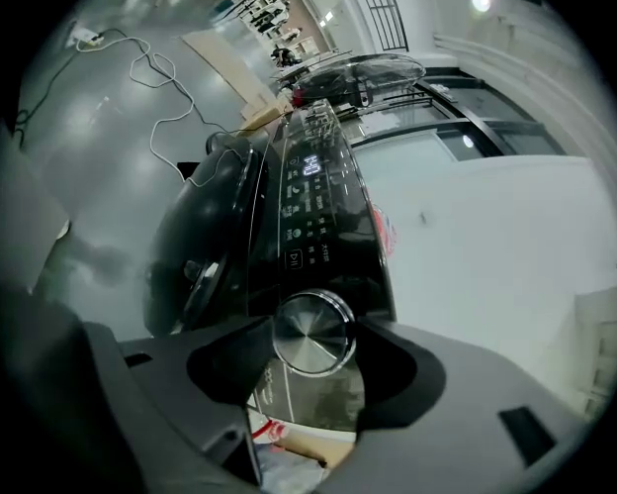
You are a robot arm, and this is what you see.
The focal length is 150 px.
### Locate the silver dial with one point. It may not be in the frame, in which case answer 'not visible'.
x=310, y=333

